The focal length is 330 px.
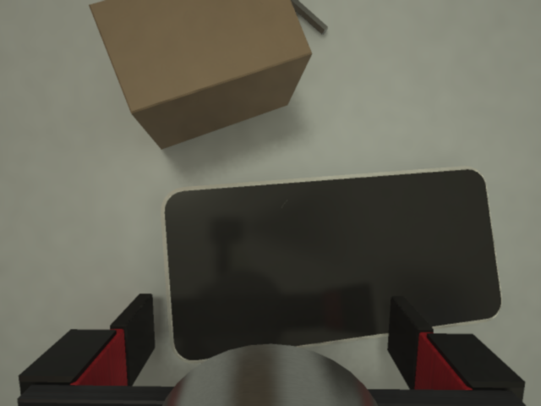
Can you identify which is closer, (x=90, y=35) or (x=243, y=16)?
(x=243, y=16)

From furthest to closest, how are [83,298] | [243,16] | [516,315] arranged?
[516,315] > [83,298] > [243,16]

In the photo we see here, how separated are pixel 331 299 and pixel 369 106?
0.320 feet

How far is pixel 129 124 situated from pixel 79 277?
7.2 centimetres

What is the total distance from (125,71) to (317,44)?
10.1 centimetres

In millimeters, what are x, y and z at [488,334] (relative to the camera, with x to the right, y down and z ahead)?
(110, 67, 168)

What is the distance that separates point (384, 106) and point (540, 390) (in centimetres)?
16.5

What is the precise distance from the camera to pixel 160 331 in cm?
14.9

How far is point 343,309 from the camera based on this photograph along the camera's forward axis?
151 mm

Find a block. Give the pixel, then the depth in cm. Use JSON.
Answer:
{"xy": [202, 61], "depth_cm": 11.0}

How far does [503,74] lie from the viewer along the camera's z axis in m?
0.181

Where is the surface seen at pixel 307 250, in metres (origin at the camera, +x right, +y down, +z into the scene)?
(0.017, 0.022, 0.151)

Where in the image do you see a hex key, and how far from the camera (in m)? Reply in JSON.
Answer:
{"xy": [309, 17], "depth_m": 0.165}

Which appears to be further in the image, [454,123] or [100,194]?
[454,123]

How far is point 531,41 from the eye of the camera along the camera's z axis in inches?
7.28

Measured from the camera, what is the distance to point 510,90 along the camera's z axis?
18.1 centimetres

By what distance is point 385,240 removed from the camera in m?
0.157

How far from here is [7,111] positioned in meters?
0.148

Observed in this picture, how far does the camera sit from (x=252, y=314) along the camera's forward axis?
0.146 metres
